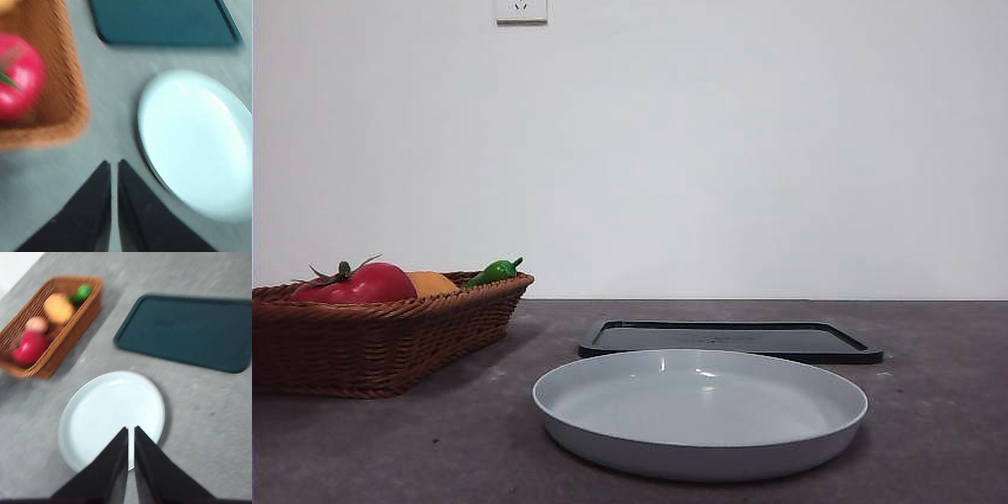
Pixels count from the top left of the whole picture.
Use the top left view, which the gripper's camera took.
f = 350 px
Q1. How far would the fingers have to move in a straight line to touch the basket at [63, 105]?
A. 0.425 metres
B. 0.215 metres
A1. B

